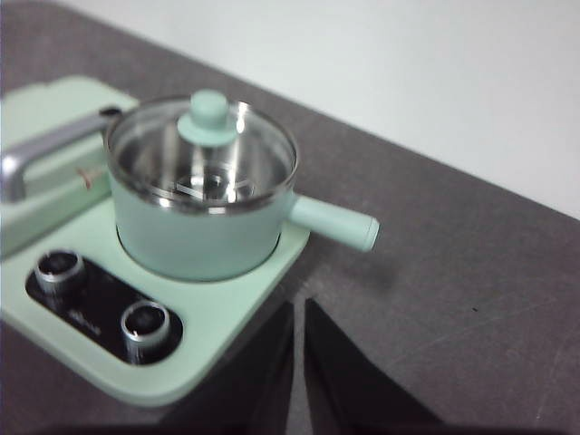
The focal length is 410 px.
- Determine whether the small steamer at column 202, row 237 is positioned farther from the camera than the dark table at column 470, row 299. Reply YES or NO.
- NO.
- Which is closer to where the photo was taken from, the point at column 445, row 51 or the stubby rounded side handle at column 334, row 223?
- The stubby rounded side handle at column 334, row 223.
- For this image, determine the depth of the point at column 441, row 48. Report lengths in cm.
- 60.9 cm.
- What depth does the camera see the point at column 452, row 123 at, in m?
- 0.656 m.
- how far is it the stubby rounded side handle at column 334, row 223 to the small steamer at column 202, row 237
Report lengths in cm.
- 11.2 cm.
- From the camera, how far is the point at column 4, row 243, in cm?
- 32.2 cm.
